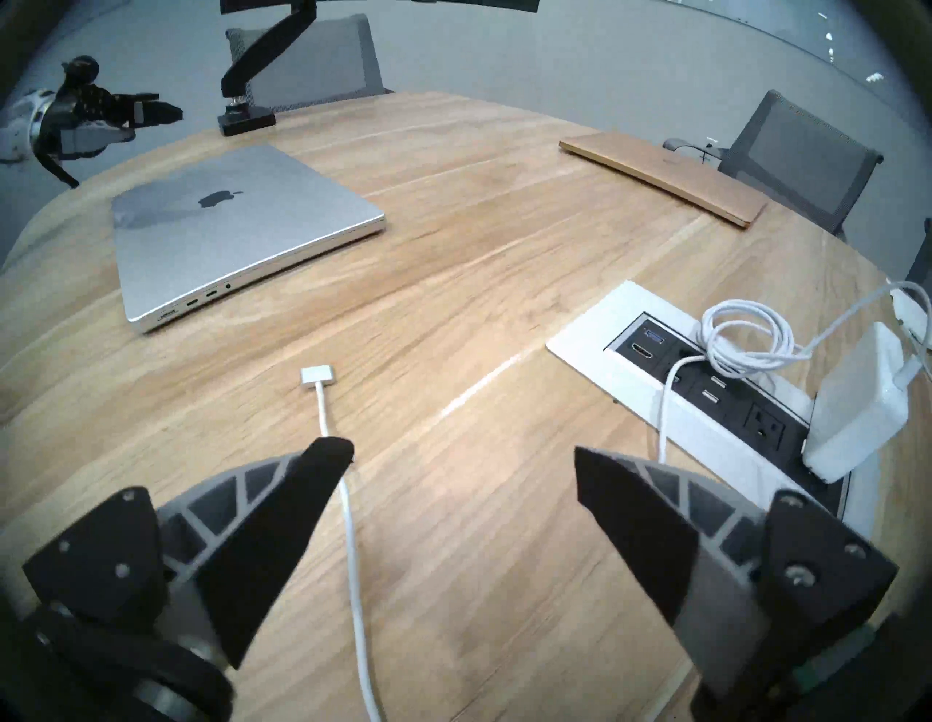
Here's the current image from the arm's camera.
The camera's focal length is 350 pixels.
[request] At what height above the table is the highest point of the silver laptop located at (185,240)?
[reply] 0.018 m
